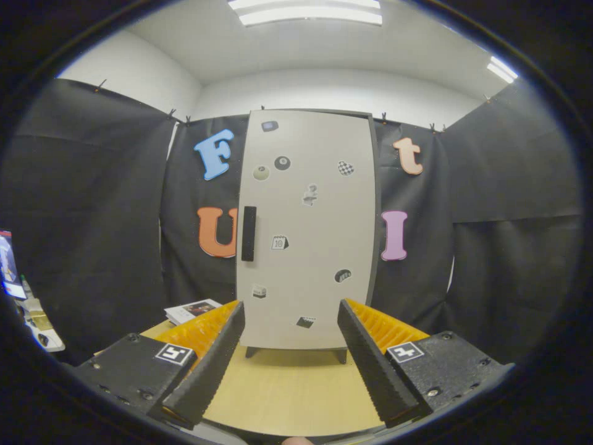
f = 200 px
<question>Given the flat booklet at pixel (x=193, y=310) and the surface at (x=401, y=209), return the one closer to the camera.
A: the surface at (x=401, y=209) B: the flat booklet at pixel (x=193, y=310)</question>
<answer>B: the flat booklet at pixel (x=193, y=310)</answer>
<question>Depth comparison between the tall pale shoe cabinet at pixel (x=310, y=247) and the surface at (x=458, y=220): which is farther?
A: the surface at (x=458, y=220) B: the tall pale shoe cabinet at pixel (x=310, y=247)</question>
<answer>A: the surface at (x=458, y=220)</answer>
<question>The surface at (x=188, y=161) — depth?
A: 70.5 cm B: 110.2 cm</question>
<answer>B: 110.2 cm</answer>
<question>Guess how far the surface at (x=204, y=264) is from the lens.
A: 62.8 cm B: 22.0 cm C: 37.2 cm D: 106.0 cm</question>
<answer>D: 106.0 cm</answer>
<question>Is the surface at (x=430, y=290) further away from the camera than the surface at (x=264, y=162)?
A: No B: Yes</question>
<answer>B: Yes</answer>
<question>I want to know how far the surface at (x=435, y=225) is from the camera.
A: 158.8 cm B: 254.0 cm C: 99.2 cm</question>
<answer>C: 99.2 cm</answer>
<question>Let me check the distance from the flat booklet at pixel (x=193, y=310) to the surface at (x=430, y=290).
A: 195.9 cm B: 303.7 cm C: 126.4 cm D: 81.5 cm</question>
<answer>C: 126.4 cm</answer>
